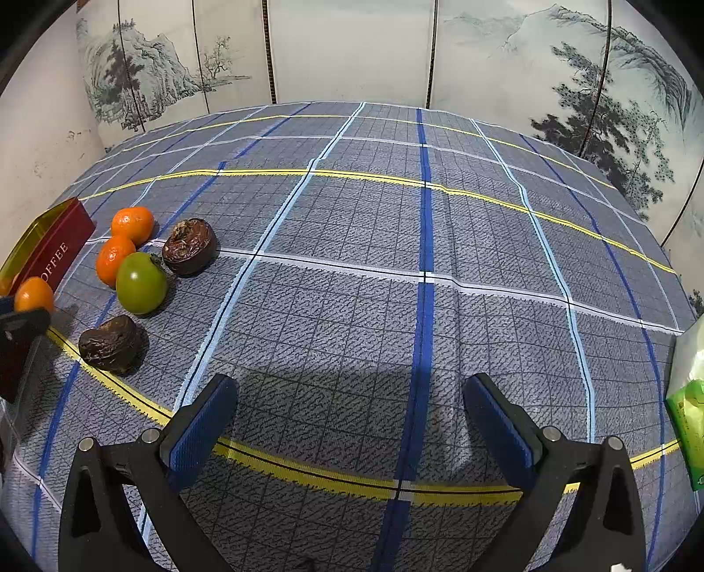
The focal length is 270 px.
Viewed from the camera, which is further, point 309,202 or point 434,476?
point 309,202

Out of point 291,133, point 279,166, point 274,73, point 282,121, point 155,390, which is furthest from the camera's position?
point 274,73

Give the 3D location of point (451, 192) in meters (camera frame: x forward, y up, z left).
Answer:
(0.207, 0.090, -0.089)

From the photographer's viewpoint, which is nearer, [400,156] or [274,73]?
[400,156]

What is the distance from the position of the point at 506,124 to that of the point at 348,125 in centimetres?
58.2

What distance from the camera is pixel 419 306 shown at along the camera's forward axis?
13.6 centimetres

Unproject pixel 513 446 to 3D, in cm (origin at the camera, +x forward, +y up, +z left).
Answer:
(6.1, -4.5, -5.0)

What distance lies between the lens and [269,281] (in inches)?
5.84

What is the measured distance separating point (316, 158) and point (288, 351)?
0.677 feet

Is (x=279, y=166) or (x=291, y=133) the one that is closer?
(x=279, y=166)

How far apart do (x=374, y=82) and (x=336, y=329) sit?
816mm

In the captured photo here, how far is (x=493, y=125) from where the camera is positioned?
0.384 meters

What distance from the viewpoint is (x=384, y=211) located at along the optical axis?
187 millimetres

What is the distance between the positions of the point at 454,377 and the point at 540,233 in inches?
6.20

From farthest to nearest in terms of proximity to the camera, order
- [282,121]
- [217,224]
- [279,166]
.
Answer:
[282,121] → [279,166] → [217,224]

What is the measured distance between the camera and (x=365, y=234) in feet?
0.559

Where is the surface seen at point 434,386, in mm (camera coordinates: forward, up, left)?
(110, -39, -38)

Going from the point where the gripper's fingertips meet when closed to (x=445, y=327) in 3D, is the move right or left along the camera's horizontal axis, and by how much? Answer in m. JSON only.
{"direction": "right", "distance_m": 0.048}

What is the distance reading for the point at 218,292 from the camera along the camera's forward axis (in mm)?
144

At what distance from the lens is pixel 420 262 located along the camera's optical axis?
15.5 centimetres

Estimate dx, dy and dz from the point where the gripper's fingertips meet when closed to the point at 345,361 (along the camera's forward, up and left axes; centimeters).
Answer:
(-1.0, 0.8, 0.2)

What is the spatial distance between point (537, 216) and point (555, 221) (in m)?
0.024

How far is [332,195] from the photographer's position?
201 mm

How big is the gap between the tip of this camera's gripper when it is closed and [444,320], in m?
0.054

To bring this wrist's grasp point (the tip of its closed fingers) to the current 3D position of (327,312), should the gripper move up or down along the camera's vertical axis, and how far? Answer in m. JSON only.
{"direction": "up", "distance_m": 0.029}

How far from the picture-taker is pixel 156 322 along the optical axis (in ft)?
0.432

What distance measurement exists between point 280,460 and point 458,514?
7.6 cm
